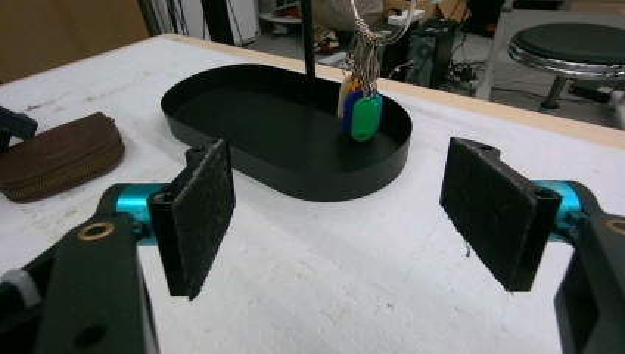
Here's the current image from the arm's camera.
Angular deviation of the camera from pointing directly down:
50°
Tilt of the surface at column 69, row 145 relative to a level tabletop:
4°
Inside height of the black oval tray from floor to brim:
2.8 centimetres
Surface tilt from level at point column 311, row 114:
1°
